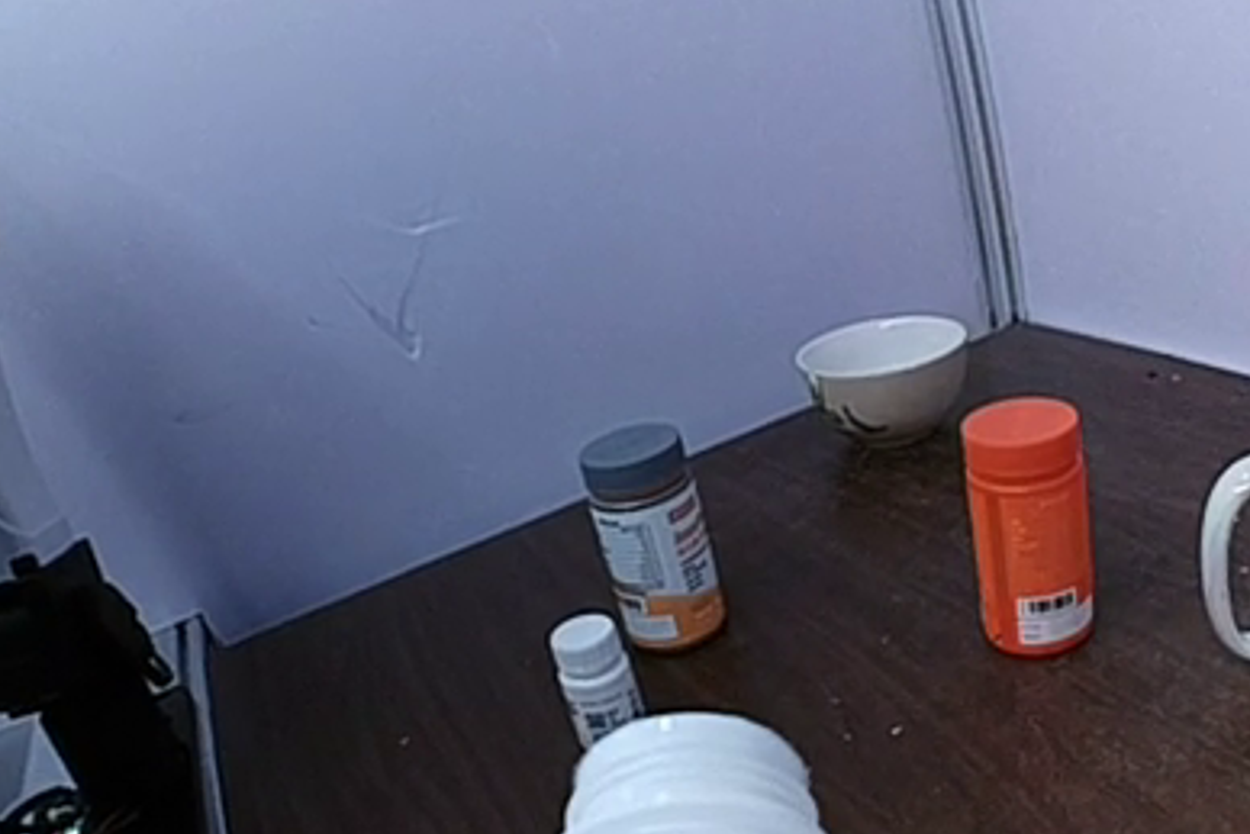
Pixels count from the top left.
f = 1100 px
Along the horizontal axis of the image, is the orange bottle left or right of the white cap @ (587, 642)? -> right
Answer up or down. In the frame, which way is the orange bottle from the white cap @ (587, 642)? -> up
The orange bottle wider than 4 in? True or false? -> false
